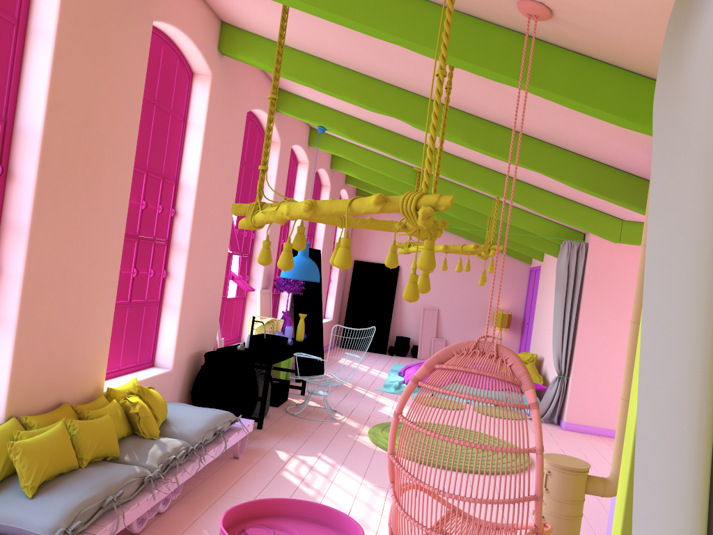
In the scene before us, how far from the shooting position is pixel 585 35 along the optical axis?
3358 millimetres

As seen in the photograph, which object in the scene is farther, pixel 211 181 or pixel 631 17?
pixel 211 181

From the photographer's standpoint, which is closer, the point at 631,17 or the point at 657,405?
the point at 657,405

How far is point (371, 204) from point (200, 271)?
353 cm

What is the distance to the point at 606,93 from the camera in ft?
11.7

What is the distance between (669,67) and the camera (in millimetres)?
1426

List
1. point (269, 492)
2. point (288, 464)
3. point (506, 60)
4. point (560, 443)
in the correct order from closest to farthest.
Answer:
point (506, 60) < point (269, 492) < point (288, 464) < point (560, 443)

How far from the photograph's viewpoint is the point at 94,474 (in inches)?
142

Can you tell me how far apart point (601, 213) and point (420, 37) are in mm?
4570

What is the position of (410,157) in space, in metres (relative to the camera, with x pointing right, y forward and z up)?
(0.68, 7.77, 1.48)

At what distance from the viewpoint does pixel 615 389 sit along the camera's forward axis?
29.5ft

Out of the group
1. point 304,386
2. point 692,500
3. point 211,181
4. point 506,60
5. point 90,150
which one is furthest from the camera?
point 304,386

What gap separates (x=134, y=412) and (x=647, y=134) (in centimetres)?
380

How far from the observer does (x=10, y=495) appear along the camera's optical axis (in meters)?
3.27

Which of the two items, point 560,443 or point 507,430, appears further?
point 560,443

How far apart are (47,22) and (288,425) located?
4919mm

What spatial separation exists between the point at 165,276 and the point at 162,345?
0.67 meters

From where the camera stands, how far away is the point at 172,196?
234 inches

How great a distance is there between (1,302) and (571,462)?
12.2ft

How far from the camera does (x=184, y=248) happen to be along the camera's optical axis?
5987 mm

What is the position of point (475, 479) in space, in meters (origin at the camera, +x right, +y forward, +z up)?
(1.19, 6.14, -2.04)

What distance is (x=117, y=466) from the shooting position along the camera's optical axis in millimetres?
3884

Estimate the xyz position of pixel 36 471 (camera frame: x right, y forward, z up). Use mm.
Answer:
(-1716, 3313, -1054)
